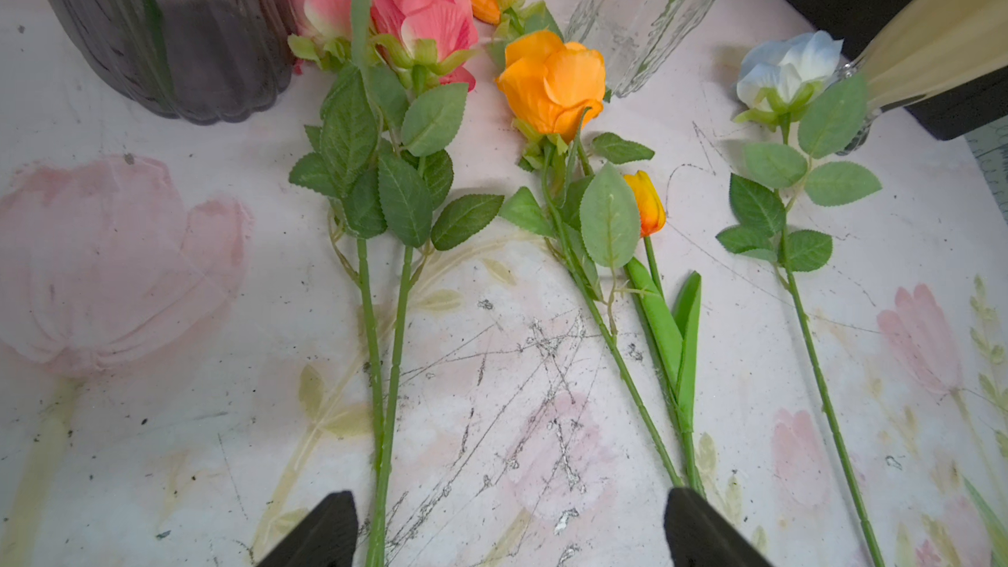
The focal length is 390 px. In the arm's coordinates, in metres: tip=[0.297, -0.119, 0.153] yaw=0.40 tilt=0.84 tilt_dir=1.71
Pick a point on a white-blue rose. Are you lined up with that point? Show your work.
White-blue rose: at (787, 72)
Where the gripper would land if lowered straight down: (442, 470)
Error right in the image ≈ 0.263 m
Error up in the image ≈ 0.286 m
Image right, in the arm's axes = (cos(yaw), sin(yaw)) = (cos(0.40), sin(0.40)) = (0.921, 0.389)
Image up, in the arm's axes = (-sin(yaw), cos(yaw)) = (-0.389, 0.921)
Move = error right * image right + error up * image up = 0.263 * (0.921, 0.389) + 0.286 * (-0.389, 0.921) = (0.131, 0.366) m
New position = tip + move = (0.297, -0.119) + (0.131, 0.366) = (0.428, 0.247) m
Distance to move = sqrt(0.131^2 + 0.366^2) = 0.389 m
Lined up (within 0.02 m)? 0.389 >= 0.02, so no
